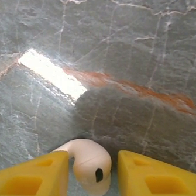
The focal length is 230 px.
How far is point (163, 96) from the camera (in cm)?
8.2
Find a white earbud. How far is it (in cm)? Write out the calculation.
Position in the image: (91, 166)
Edge pixels: (70, 140), (109, 186)
Size in pixels = √((109 − 70)² + (186 − 140)²) = 60 px
Real size ≈ 2.4 cm
Depth = focal length × real size ÷ size in pixels = 230 × 2.4 ÷ 60 = 9.2 cm
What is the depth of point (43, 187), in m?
0.063
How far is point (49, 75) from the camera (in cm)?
9.6
